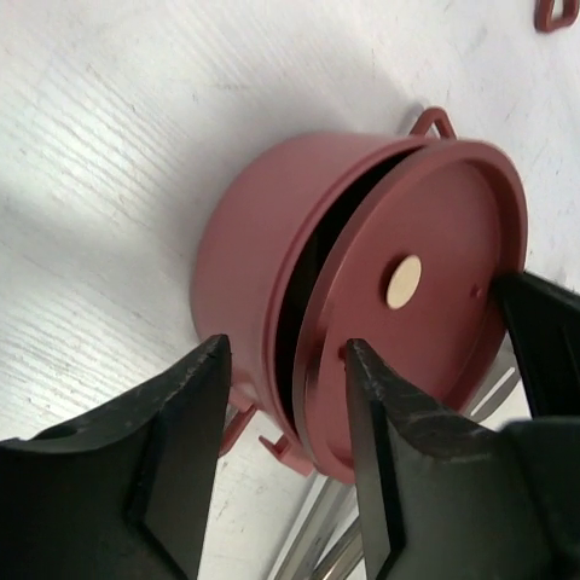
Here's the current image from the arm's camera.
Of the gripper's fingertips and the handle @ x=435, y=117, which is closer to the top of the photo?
The handle @ x=435, y=117
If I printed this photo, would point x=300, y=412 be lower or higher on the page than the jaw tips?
Lower
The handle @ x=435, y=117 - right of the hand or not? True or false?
True
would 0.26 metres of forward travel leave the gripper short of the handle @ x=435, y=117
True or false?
False
